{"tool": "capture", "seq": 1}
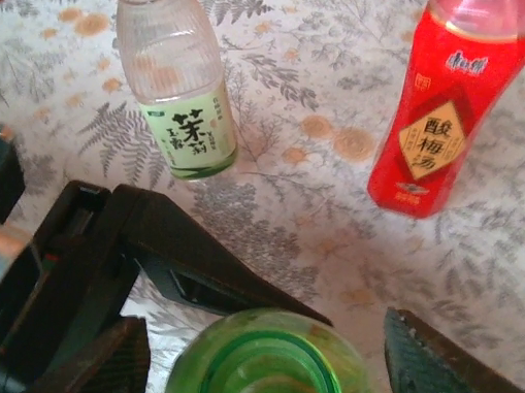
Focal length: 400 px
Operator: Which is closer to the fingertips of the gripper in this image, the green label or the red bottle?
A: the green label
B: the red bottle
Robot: B
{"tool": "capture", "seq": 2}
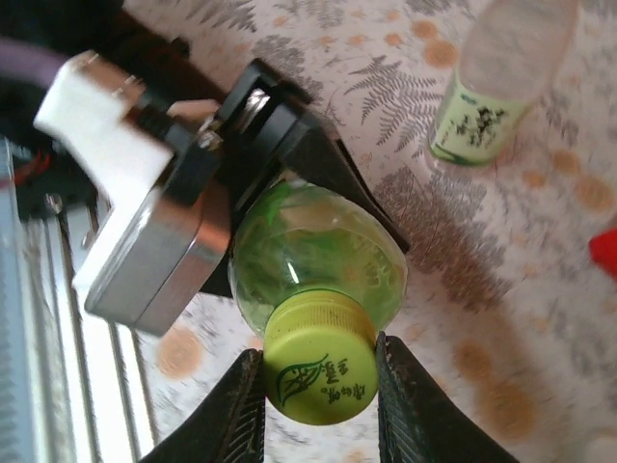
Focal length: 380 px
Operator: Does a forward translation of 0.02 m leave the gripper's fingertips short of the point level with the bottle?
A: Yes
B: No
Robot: A
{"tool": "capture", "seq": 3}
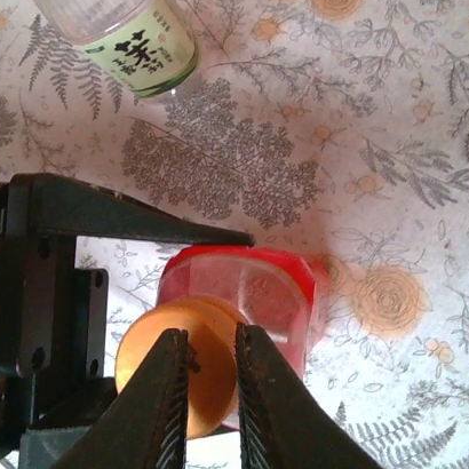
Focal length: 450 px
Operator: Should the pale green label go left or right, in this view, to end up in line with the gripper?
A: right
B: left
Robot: A
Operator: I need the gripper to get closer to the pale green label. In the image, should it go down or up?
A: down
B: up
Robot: B
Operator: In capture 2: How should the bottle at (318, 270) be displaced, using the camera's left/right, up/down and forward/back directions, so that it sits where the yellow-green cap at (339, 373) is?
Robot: 0.003 m to the right / 0.015 m down / 0.049 m back
